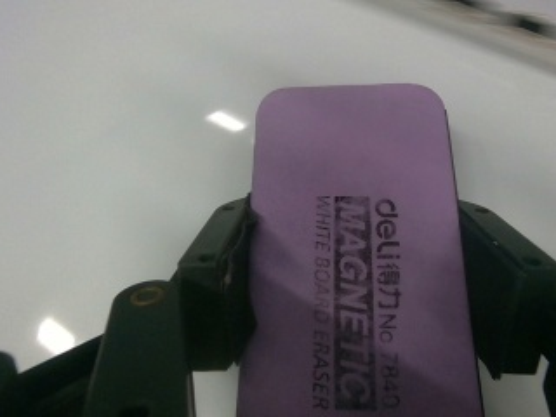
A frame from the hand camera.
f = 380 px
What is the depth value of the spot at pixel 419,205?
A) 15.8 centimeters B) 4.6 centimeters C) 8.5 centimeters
C)
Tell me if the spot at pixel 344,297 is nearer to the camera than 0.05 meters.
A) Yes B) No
B)
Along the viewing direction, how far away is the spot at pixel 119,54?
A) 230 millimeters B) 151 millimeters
B)
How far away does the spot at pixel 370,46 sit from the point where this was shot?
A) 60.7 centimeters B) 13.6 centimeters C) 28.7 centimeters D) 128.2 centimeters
B)
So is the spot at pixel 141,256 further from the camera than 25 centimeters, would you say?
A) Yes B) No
B)
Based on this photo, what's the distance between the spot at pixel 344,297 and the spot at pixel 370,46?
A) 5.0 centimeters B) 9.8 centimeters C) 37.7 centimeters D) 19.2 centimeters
B)
